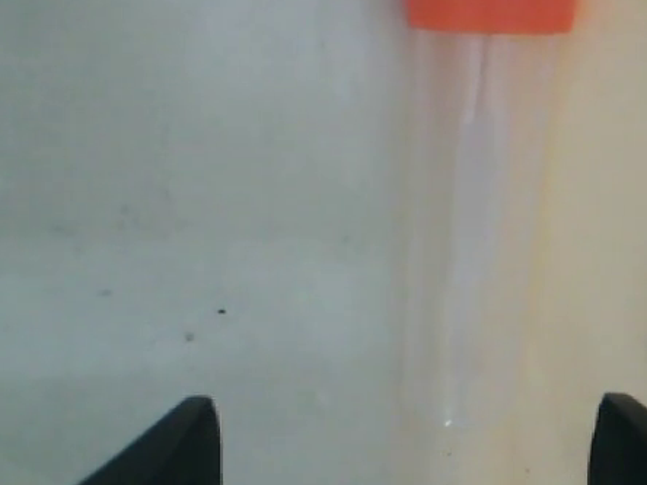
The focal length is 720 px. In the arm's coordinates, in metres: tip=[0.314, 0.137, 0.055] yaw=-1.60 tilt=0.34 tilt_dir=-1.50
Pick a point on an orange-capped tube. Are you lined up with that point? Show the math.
Orange-capped tube: pixel (490, 21)
Going straight down, the gripper lands at: (325, 314)
Gap right in the image: about 0.028 m
Gap up in the image: about 0.067 m
Image right, in the arm's axes = (cos(yaw), sin(yaw)) = (cos(-1.60), sin(-1.60)) = (-0.029, -1.000)
Image up, in the arm's axes = (-sin(yaw), cos(yaw)) = (1.000, -0.029)
Move = gap right * image right + gap up * image up = 0.028 * (-0.029, -1.000) + 0.067 * (1.000, -0.029) = (0.066, -0.030) m
New position = tip + move = (0.314, 0.137) + (0.066, -0.030) = (0.380, 0.107) m
Distance to move = sqrt(0.066^2 + (-0.030)^2) = 0.072 m
Lined up (within 0.02 m)? 0.072 >= 0.02, so no
